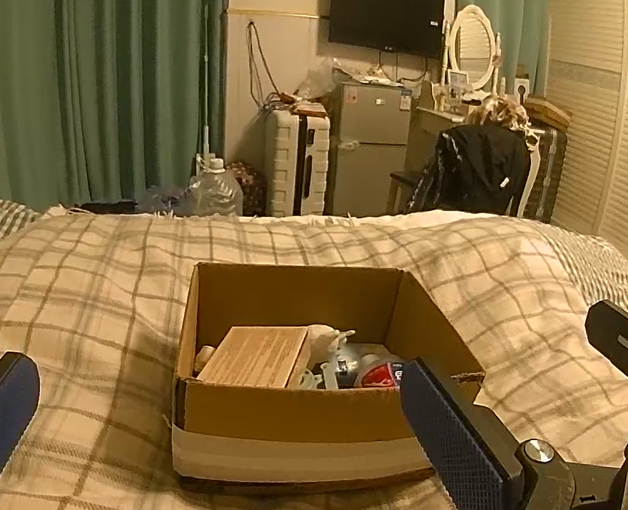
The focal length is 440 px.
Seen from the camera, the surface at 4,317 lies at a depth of 1.1 feet.
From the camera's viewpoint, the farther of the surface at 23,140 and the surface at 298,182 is the surface at 298,182.
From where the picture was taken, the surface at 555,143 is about 8.1 feet away.
